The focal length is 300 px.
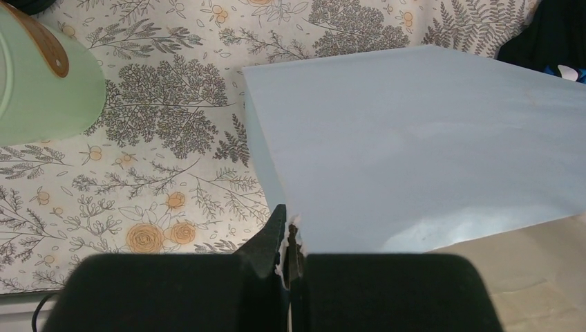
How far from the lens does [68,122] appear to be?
0.835 ft

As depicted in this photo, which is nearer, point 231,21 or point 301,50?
point 231,21

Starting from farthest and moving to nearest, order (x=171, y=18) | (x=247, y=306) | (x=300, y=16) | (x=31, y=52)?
(x=300, y=16) → (x=171, y=18) → (x=31, y=52) → (x=247, y=306)

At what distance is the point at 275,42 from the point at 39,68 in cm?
21.1

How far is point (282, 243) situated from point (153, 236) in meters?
0.292

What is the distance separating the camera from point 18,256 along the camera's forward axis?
0.308m

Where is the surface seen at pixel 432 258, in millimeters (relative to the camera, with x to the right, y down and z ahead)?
(16, 10, 34)

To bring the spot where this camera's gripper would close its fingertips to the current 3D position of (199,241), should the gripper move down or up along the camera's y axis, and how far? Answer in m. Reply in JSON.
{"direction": "down", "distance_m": 0.066}

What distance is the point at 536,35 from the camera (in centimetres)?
37.3

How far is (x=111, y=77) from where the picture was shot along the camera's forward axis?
0.298 metres

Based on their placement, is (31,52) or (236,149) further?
(236,149)

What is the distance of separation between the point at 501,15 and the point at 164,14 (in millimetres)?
410

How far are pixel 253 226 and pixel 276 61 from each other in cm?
19.2

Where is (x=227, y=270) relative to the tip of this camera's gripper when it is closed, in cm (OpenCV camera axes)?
(-0.5, -0.7, -11.6)

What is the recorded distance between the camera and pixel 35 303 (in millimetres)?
319

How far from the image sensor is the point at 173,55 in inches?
12.06

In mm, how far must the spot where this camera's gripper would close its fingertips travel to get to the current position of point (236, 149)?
202

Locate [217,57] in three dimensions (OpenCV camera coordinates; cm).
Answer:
(-8.2, -12.0, 31.6)

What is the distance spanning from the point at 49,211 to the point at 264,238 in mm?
323

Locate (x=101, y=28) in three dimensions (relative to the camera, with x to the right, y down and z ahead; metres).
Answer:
(-0.190, -0.138, 0.288)

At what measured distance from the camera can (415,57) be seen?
31.8cm

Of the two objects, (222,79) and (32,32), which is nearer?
(32,32)

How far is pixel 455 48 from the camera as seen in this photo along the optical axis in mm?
375

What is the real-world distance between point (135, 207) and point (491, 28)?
1.605 ft

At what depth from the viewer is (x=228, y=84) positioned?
0.323 meters

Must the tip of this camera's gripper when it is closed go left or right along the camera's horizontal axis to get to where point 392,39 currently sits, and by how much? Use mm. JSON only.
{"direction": "right", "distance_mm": 120}

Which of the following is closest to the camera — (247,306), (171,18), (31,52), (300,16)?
(247,306)
